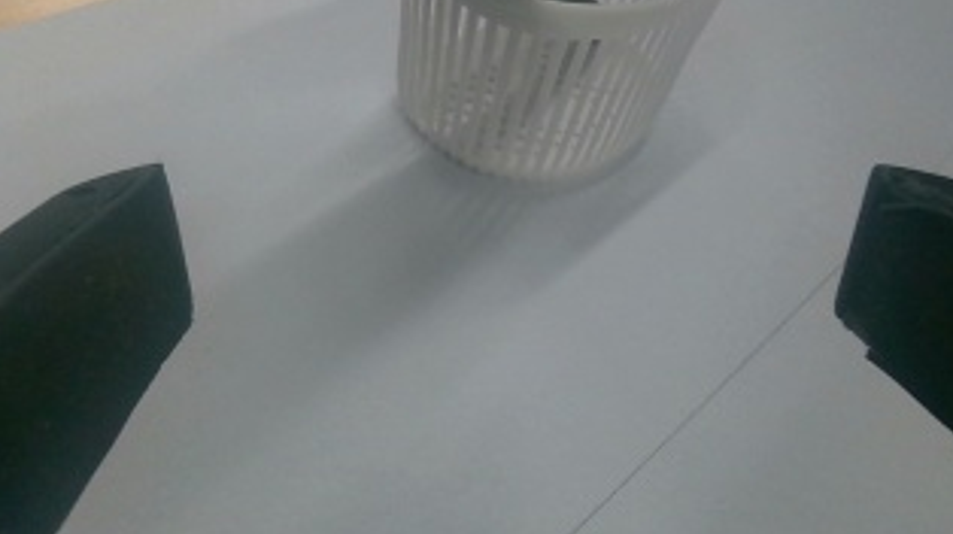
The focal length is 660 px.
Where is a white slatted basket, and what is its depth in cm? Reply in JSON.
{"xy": [535, 74], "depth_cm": 21.8}
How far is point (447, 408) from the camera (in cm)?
21.7
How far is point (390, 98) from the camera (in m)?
0.293
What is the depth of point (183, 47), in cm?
29.1
